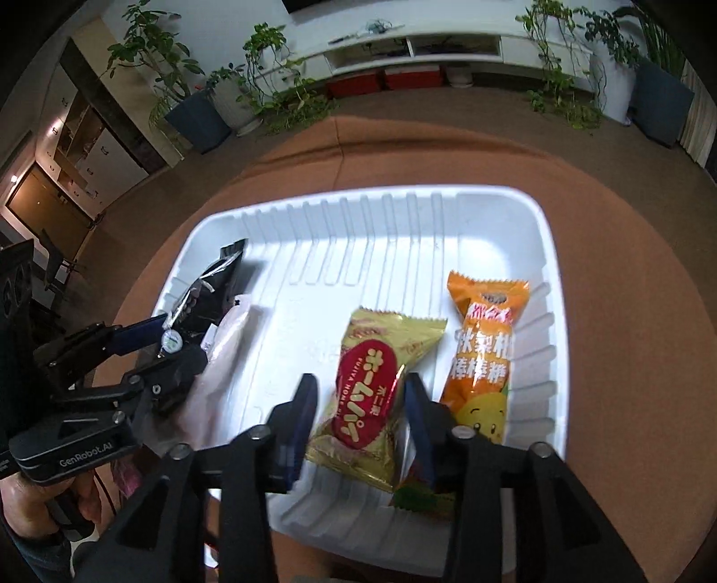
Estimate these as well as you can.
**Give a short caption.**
Grippers reaching for wrapped snacks

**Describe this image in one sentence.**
Black gripper jaws reach over packaged snacks in a container on a brown surface, with another gripper at the left and potted plants in the background.

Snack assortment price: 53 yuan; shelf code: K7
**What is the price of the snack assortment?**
53 yuan

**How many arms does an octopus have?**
Eight arms

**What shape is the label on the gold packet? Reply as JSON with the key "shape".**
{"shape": "oval"}

**Depth of the red oval label near column 376, row 385 from the viewer?**
About 4.6 in

